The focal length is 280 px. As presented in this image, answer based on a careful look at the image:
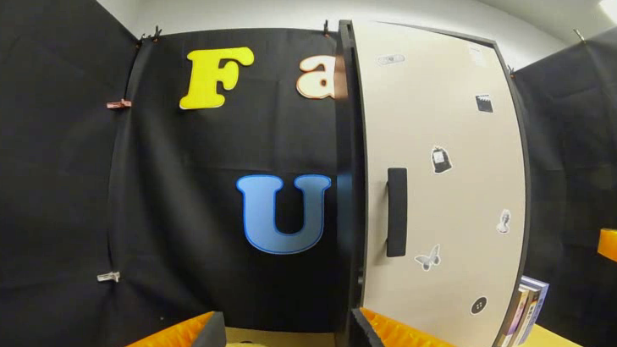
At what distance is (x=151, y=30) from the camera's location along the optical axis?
40.28 inches

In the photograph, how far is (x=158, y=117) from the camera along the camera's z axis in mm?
902

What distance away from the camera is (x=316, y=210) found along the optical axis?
921mm

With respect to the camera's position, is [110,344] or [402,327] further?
[110,344]

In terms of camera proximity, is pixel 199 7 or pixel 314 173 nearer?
pixel 314 173

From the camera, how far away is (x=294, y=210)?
36.17 inches

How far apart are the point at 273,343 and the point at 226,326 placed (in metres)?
0.225

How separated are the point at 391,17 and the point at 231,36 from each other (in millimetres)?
814

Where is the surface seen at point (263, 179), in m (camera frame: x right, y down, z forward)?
(-0.153, 0.021, 0.918)

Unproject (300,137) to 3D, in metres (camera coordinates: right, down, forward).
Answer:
(-0.029, -0.147, 0.964)

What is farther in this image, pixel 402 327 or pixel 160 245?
pixel 160 245

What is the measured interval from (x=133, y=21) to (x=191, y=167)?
1.032m

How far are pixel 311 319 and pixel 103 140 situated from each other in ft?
3.558

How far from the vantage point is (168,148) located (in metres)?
0.894

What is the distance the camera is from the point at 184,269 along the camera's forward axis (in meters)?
0.856

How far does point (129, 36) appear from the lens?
84.9cm

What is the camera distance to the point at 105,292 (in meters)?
0.666

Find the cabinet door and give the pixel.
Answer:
[447,183]
